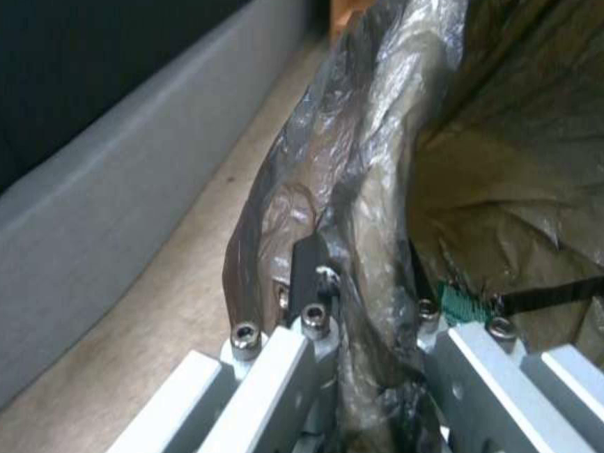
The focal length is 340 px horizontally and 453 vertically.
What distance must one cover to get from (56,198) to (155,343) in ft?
0.611

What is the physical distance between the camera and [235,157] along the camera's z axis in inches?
26.83

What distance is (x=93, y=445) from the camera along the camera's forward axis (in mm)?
395

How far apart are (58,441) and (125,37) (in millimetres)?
378

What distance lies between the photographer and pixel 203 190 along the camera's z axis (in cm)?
62.8

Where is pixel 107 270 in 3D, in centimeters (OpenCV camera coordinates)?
(-27.0, 4.6, 46.5)

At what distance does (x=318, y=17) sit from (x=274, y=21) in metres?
0.284

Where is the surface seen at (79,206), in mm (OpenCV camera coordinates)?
(-264, -18, 399)

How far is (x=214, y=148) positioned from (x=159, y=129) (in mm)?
151

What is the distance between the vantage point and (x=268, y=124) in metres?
0.743

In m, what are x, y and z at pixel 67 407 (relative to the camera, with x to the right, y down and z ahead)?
(-0.297, 0.172, 0.419)

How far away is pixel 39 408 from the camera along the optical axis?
417 millimetres

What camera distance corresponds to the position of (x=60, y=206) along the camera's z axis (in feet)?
1.240

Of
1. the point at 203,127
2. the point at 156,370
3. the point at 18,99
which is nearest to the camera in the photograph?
the point at 18,99

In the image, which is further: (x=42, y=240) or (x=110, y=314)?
(x=110, y=314)

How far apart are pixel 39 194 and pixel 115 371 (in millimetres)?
194

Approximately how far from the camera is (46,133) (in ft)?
1.221

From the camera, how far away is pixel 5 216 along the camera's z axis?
0.344m

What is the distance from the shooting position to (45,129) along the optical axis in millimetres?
369

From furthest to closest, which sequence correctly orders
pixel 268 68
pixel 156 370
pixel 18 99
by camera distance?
pixel 268 68 → pixel 156 370 → pixel 18 99

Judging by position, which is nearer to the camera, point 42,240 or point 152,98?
point 42,240

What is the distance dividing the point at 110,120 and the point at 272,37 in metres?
0.402
